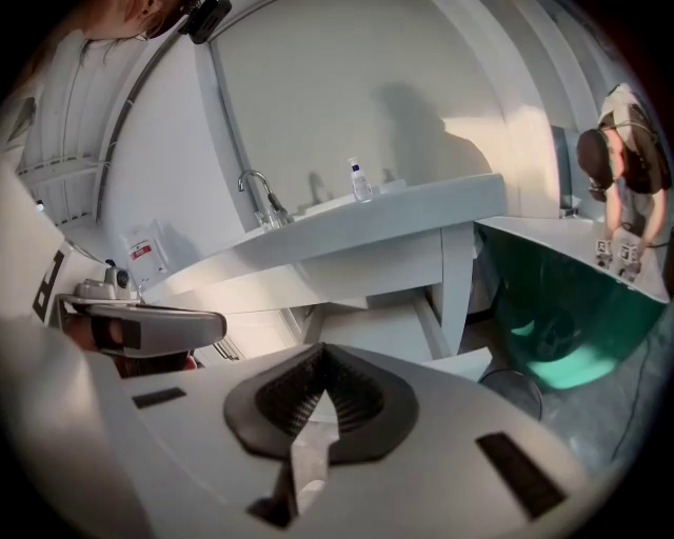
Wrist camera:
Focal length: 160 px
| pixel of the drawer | (396, 335) |
